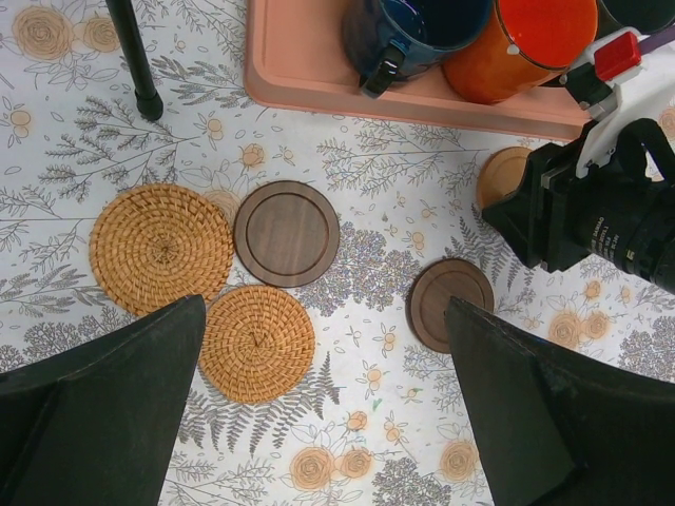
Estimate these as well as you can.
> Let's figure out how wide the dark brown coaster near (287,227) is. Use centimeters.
8.8 cm.
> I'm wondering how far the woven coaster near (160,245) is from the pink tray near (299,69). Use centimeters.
18.1 cm.
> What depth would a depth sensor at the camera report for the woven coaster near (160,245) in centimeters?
32.4 cm.
